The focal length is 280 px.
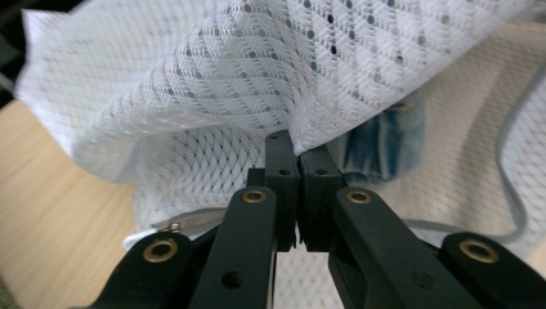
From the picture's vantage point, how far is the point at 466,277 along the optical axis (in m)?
0.051

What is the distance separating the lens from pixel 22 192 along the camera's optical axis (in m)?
0.237

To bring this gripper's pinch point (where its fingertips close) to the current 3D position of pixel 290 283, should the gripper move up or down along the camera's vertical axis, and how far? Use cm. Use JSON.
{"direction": "down", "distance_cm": 6.7}

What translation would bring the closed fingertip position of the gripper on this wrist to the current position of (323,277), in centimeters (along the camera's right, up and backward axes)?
(2.0, -6.3, -4.6)

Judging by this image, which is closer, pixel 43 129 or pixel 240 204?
pixel 240 204

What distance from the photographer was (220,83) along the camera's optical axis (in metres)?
0.102

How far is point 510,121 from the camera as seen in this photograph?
0.195m

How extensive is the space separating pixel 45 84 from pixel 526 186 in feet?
0.924

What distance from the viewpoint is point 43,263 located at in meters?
0.197

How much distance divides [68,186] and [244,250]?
240mm

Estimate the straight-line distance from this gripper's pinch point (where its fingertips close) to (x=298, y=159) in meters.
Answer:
0.020

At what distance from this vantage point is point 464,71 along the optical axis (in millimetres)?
227

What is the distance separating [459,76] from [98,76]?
25.6cm

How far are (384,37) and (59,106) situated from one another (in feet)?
0.520

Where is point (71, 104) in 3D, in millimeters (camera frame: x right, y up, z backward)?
(-105, 26, -144)

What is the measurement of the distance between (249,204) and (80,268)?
185 mm

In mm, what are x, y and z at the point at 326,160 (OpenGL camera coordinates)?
(17, -2, -88)

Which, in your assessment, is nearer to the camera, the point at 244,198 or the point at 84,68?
the point at 244,198

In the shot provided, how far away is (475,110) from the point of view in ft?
0.676

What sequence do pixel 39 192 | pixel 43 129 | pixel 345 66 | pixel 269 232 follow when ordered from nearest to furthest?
pixel 269 232 → pixel 345 66 → pixel 39 192 → pixel 43 129

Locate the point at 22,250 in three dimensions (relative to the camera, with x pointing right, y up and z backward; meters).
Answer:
(-0.185, -0.071, -0.205)

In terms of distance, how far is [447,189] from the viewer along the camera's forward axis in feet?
0.581

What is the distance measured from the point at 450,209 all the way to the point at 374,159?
0.054m

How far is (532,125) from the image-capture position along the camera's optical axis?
190 millimetres

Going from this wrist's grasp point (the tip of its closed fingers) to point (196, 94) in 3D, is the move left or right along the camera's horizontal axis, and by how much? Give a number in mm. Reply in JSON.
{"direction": "left", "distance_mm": 38}

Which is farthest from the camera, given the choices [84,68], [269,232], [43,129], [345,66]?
[43,129]

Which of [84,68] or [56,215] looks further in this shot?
[56,215]
